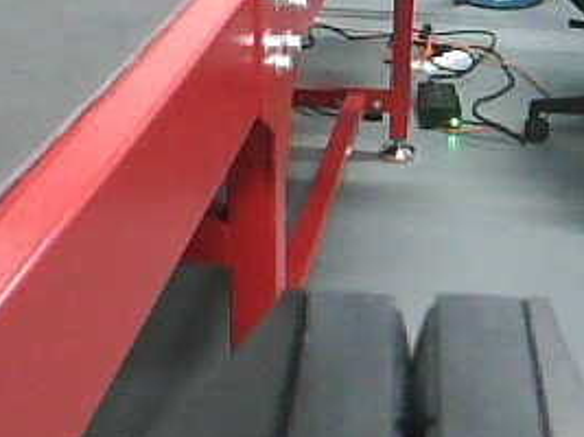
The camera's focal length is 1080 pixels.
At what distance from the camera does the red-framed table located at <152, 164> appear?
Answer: 54.1 cm
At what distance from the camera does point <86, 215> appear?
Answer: 45.1 cm
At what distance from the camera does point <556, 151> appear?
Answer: 234.1 cm
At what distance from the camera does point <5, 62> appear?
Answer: 58.2 cm
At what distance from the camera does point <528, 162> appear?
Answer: 229.7 cm
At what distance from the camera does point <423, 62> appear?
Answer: 271.7 cm
